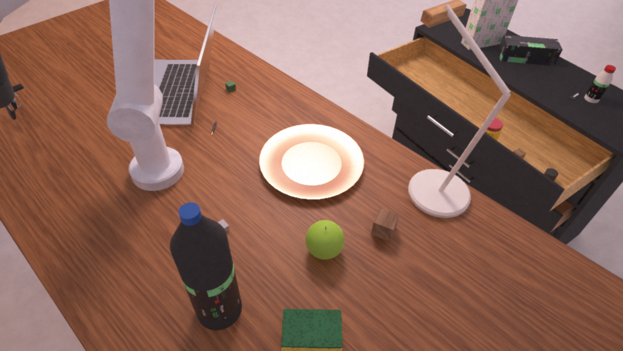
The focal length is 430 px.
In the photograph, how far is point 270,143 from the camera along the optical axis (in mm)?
1137

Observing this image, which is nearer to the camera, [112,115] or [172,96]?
[112,115]

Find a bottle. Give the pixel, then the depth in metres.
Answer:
[206, 268], 0.652 metres

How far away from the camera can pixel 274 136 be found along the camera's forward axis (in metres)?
1.15

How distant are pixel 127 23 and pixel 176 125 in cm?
46.3

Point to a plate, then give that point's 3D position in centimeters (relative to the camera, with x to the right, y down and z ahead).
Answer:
[311, 161], at (0.1, -3.5, 111.1)

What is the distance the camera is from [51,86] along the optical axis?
1312 mm

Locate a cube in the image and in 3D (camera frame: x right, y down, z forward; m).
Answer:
(384, 224), at (0.159, 0.106, 0.931)

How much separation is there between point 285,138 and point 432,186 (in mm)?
403

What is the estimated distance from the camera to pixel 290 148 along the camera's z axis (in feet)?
3.75

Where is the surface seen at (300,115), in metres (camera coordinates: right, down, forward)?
(-0.031, -0.174, 1.243)

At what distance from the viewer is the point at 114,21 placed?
2.485 feet

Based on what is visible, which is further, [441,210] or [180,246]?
[441,210]

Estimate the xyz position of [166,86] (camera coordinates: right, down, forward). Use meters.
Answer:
(-0.439, -0.268, 1.301)

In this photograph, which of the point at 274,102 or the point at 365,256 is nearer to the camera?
the point at 365,256

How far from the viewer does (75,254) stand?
3.010ft

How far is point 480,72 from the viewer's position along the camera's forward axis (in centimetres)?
168.5

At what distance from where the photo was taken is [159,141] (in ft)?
3.23

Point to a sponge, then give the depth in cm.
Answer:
(311, 330), 78.3 cm

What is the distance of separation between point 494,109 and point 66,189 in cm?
97.4

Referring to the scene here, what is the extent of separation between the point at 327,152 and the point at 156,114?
43.6 cm
